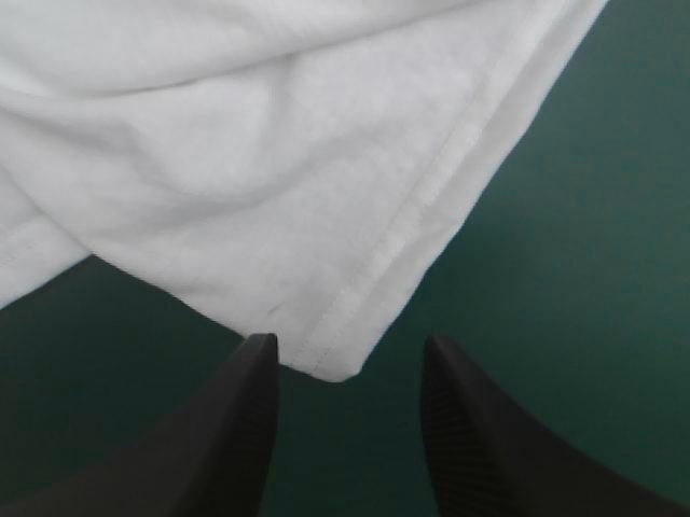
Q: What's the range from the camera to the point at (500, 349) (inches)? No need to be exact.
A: 7 in.
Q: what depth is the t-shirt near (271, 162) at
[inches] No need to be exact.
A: 7 in.
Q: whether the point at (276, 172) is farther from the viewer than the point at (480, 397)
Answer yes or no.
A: Yes.
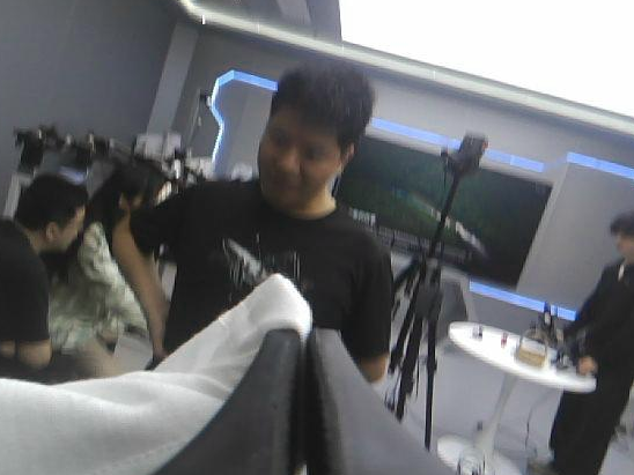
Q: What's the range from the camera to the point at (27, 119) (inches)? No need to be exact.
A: 149 in.
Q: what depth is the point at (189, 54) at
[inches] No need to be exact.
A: 223 in.
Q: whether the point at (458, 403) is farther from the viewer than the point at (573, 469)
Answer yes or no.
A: Yes.
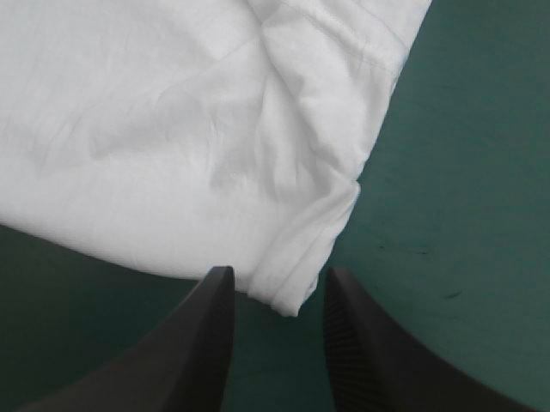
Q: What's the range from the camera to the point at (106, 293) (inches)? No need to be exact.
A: 9 in.
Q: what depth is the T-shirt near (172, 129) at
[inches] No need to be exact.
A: 9 in.
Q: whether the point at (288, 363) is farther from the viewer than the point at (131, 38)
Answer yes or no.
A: No.
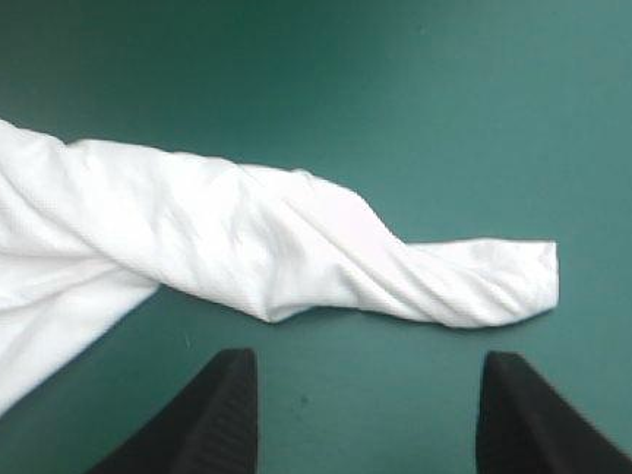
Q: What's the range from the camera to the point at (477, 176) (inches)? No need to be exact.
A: 17 in.
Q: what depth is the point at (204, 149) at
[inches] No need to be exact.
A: 18 in.
